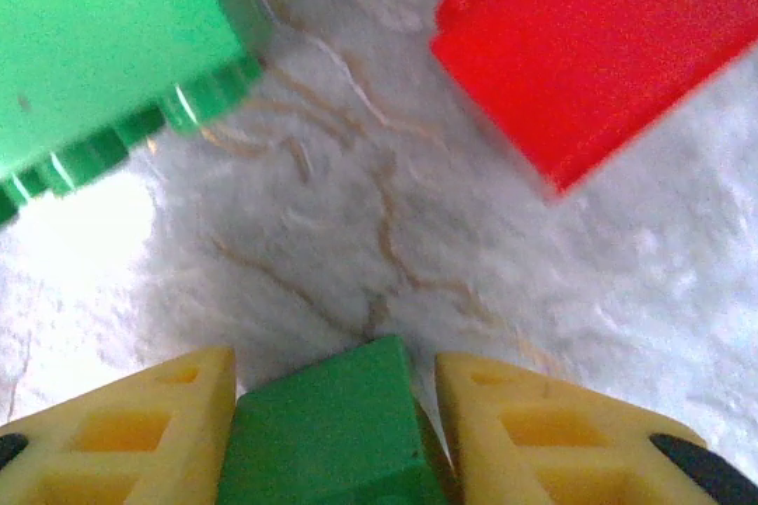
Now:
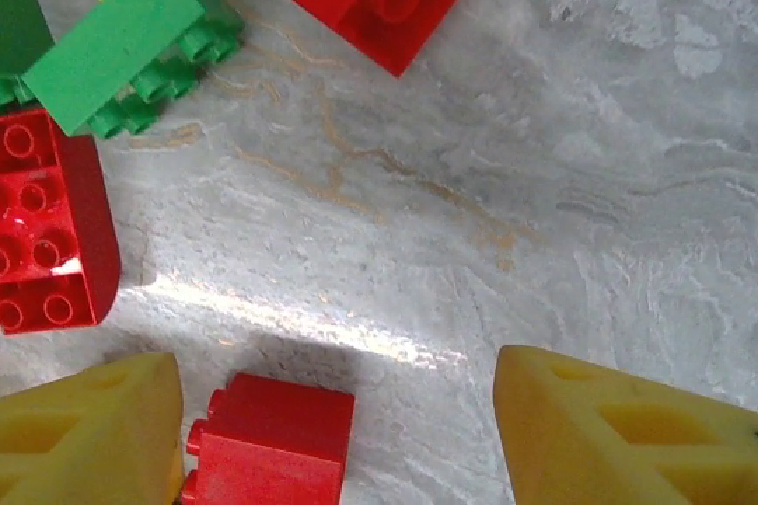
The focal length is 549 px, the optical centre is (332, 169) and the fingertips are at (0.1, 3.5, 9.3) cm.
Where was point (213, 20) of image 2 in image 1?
[245, 55]
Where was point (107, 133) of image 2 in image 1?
out of view
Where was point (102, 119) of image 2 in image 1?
out of view
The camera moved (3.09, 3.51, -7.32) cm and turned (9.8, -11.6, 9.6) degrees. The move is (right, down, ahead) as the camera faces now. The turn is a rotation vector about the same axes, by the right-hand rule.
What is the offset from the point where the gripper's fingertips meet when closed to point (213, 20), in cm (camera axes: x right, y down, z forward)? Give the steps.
Match in image 1: (245, 55)
Lens distortion: small
Without the rotation = (245, 55) rotated by (-9.8, 11.6, -9.6) degrees = (348, 158)
Parallax in y = 158 − 20 = 138 px
Pixels from centre = 158 − 169 = -11 px
Depth = (focal length × move down − pixels from centre × move ahead) / parallax = (549 × 3.51 − (-11) × (-7.32)) / 138 = (1926.99 − 80.52) / 138 = 1846.47 / 138 = 13.4 cm
Right of the camera = (x − centre x) × depth / focal length = (213 − 332) × 13.4 / 549 = -2.9 cm
Down from the camera = (y − centre y) × depth / focal length = (20 − 169) × 13.4 / 549 = -3.6 cm
From the fingertips = (right, down, depth) − fingertips = (-2.9, -3.6, 13.4) − (0.1, 3.5, 9.3) = (-3.0, -7.1, 4.1) cm
Between the fingers? no
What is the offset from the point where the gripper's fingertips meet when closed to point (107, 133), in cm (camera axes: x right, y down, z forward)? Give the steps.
Match in image 1: out of view, so can't triangulate
Estimated depth ≈ 14.2 cm
Right of the camera = (x − centre x) × depth / focal length = (107 − 332) × 14.2 / 549 = -5.8 cm
Down from the camera = (y − centre y) × depth / focal length = (133 − 169) × 14.2 / 549 = -0.9 cm
From the fingertips = (right, down, depth) − fingertips = (-5.8, -0.9, 14.2) − (0.1, 3.5, 9.3) = (-5.9, -4.4, 4.9) cm
Between the fingers? no
